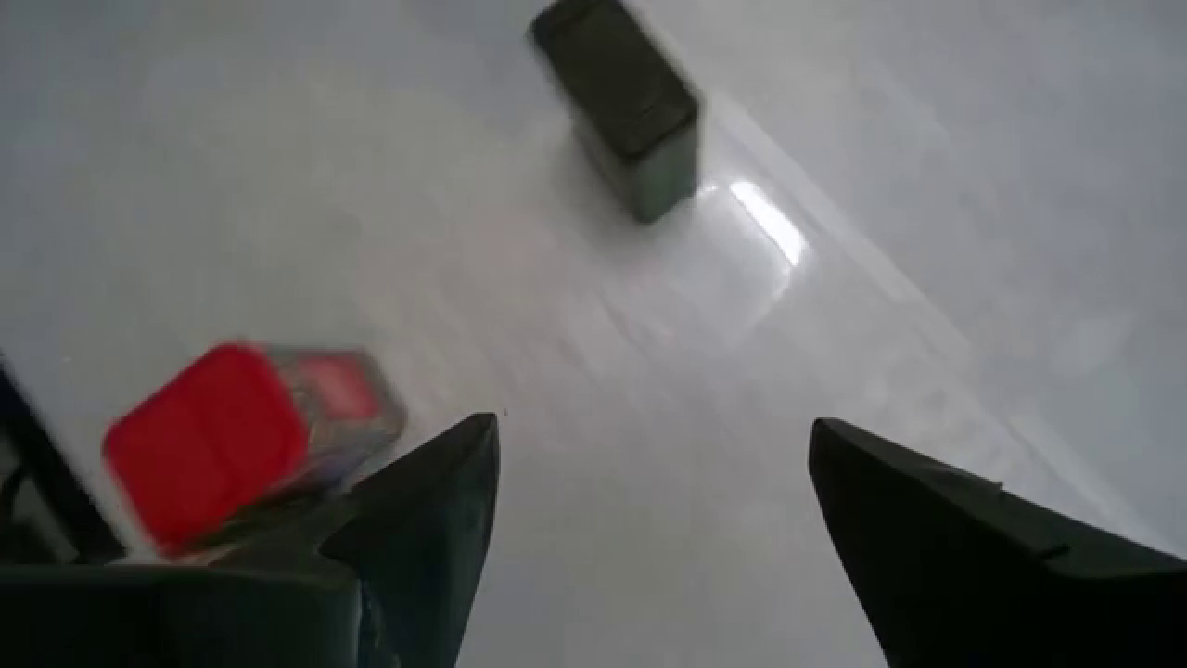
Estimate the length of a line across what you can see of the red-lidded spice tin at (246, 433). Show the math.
Physical size ≈ 10.1 cm
Opposite edges: (131, 507), (369, 356)
Apparent size = √((369 - 131)² + (507 - 356)²) = 282 px
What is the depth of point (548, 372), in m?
0.26
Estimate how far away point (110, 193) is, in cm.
30.3
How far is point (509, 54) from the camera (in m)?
0.27
